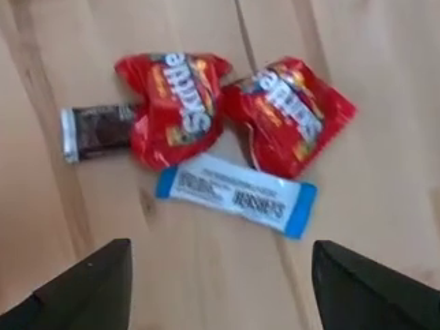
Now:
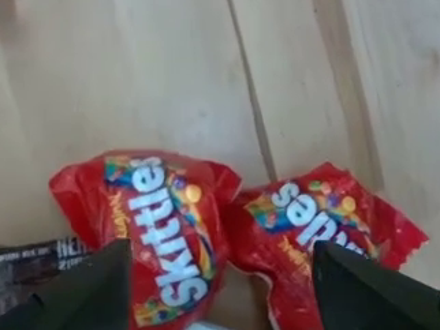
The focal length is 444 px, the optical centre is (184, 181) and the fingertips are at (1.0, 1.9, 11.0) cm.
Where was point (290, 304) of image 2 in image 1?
[264, 144]
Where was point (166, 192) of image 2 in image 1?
[186, 66]
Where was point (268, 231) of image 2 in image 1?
[249, 94]
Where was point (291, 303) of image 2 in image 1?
[265, 143]
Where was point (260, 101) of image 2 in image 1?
[245, 20]
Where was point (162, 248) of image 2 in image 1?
[183, 94]
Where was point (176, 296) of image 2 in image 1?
[192, 125]
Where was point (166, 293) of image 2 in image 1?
[185, 122]
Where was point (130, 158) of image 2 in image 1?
[164, 51]
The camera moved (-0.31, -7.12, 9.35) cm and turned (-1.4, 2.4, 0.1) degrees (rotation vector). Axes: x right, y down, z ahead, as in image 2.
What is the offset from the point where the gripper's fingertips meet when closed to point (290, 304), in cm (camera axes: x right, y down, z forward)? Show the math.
In image 1: (264, 144)
Lens distortion: small
Without the rotation = (264, 144) rotated by (1.4, -2.4, -0.1) degrees = (245, 133)
Disparity in y = 133 − 304 = -171 px
Pixels from centre = 133 − 181 = -48 px
Depth = (focal length × move down − pixels from centre × move ahead) ÷ disparity = (444 × (-7.12) − (-48) × 9.35) ÷ (-171) = (-3161.28 − (-448.8)) ÷ (-171) = -2712.48 ÷ (-171) = 15.9 cm
Right of the camera = (x − centre x) × depth ÷ focal length = (290 − 184) × 15.9 ÷ 444 = 3.8 cm
Down from the camera = (y − centre y) × depth ÷ focal length = (304 − 181) × 15.9 ÷ 444 = 4.4 cm
Offset = (right, down, depth) − fingertips = (3.8, 4.4, 15.9) − (1.0, 1.9, 11.0) = (2.8, 2.5, 4.9) cm
Between the fingers? no
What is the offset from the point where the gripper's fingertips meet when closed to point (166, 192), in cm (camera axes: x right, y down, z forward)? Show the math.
In image 1: (186, 66)
Lens distortion: small
Without the rotation = (186, 66) rotated by (1.4, -2.4, -0.1) degrees = (167, 54)
Disparity in y = 54 − 192 = -138 px
Pixels from centre = 54 − 181 = -127 px
Depth = (focal length × move down − pixels from centre × move ahead) ÷ disparity = (444 × (-7.12) − (-127) × 9.35) ÷ (-138) = (-3161.28 − (-1187.45)) ÷ (-138) = -1973.83 ÷ (-138) = 14.3 cm
Right of the camera = (x − centre x) × depth ÷ focal length = (166 − 184) × 14.3 ÷ 444 = -0.6 cm
Down from the camera = (y − centre y) × depth ÷ focal length = (192 − 181) × 14.3 ÷ 444 = 0.4 cm
Offset = (right, down, depth) − fingertips = (-0.6, 0.4, 14.3) − (1.0, 1.9, 11.0) = (-1.6, -1.5, 3.3) cm
Between the fingers? no
